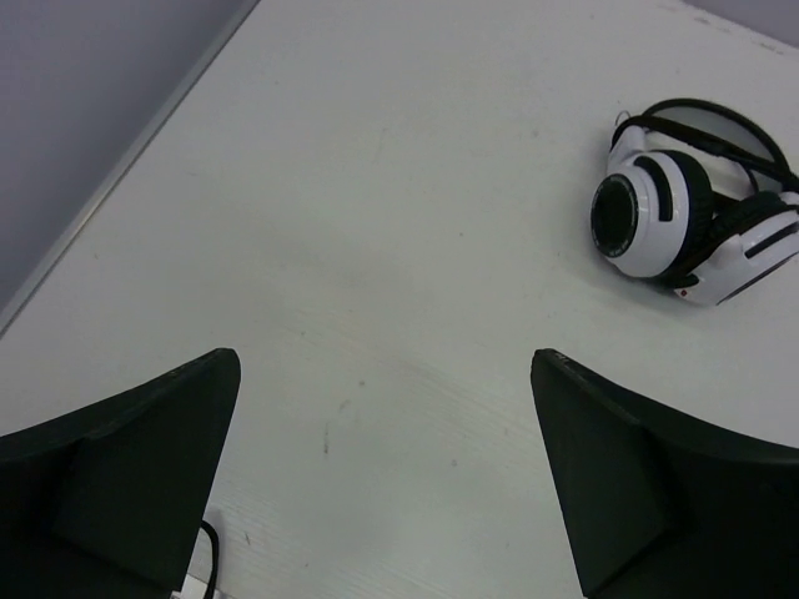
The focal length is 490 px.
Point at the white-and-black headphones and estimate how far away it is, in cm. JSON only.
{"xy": [669, 231], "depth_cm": 34.3}
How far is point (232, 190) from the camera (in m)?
0.417
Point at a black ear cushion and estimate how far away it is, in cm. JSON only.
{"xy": [697, 181], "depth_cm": 34.2}
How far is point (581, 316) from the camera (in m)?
0.408
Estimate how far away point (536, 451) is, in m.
0.373
